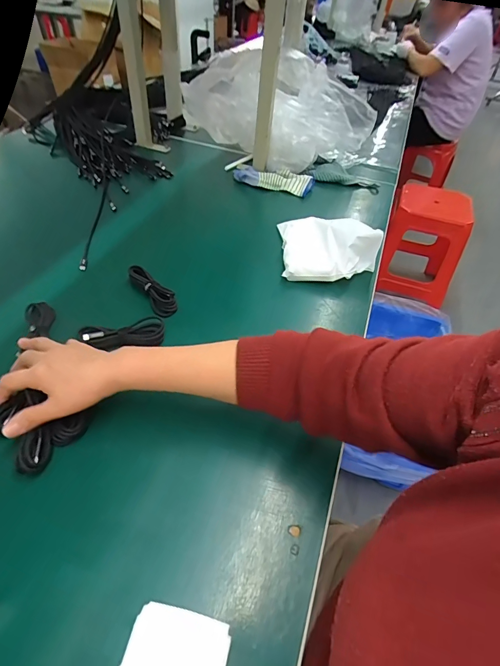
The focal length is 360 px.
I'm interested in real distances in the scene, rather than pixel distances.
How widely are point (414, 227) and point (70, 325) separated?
60.56 inches

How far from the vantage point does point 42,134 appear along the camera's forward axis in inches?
39.50

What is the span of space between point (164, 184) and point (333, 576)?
825 millimetres

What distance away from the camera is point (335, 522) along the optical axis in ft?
1.620

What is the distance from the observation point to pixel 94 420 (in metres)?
0.410

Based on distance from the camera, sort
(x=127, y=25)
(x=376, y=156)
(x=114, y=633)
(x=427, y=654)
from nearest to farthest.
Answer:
(x=427, y=654) < (x=114, y=633) < (x=127, y=25) < (x=376, y=156)

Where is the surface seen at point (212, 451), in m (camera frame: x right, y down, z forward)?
(-0.042, 0.135, 0.409)

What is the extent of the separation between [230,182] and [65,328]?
0.560 meters

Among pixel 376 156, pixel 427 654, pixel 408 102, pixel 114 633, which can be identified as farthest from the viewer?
pixel 408 102

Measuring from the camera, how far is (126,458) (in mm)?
394

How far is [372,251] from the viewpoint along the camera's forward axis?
0.640 m

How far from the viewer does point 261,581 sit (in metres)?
0.322

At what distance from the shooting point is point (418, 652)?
0.177m

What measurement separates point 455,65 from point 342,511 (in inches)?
76.89

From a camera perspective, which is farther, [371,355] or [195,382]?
[195,382]

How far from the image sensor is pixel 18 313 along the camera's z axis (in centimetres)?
50.9

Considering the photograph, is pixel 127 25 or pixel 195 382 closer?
pixel 195 382

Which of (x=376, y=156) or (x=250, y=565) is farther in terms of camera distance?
(x=376, y=156)

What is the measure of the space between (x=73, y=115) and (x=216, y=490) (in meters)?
1.011

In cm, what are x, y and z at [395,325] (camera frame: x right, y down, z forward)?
(58.2, -3.2, 144.2)

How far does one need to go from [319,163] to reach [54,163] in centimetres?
66.7

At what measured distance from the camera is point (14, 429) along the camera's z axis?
367 mm

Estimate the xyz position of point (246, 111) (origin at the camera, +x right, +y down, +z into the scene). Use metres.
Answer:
(-0.009, -0.495, 0.804)
